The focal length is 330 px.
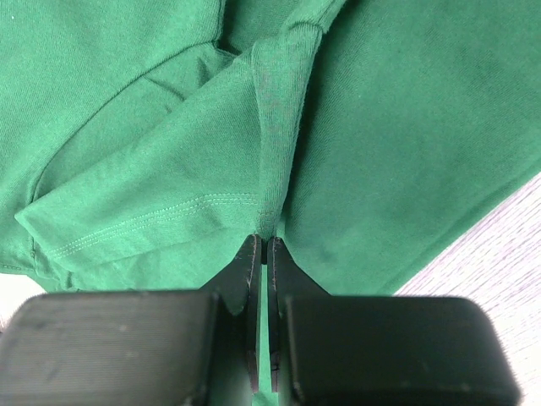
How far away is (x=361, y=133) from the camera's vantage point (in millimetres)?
139

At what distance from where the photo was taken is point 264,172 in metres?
0.140

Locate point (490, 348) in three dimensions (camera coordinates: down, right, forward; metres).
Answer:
(0.014, 0.021, 0.031)

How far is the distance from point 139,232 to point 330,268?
0.114 m

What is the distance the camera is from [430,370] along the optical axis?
30 mm

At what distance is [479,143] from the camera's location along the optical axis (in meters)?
0.135

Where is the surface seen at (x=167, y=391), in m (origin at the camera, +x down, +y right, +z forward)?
(0.017, -0.009, 0.029)

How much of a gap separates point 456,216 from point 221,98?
12.0cm

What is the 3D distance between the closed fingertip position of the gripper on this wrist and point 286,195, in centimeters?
2.6

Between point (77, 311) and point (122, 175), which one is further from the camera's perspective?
point (122, 175)

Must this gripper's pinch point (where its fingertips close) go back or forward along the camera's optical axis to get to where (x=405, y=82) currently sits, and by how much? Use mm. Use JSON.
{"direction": "back", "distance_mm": 23}

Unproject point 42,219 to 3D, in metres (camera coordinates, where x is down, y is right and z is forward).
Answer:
(0.010, -0.142, 0.203)

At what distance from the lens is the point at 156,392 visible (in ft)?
0.094

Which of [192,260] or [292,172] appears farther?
[192,260]

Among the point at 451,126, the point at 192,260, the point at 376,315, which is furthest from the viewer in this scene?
the point at 192,260

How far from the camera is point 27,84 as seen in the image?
161mm

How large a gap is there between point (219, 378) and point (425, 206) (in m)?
0.140

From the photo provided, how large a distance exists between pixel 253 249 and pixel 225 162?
5.1 centimetres

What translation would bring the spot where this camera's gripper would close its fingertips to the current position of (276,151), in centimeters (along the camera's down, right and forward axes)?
(-3.8, 0.5, -1.6)

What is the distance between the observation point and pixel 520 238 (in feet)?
0.528

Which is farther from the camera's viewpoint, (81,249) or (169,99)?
(81,249)

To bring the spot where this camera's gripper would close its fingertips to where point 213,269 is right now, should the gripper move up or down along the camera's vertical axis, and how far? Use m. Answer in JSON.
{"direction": "down", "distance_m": 0.025}

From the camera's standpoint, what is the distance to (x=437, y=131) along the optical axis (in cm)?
13.6

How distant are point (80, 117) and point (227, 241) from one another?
10.1 centimetres

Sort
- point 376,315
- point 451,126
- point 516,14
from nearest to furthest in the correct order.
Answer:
point 376,315, point 516,14, point 451,126

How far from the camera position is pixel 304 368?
31mm

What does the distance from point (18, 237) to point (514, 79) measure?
0.294 meters
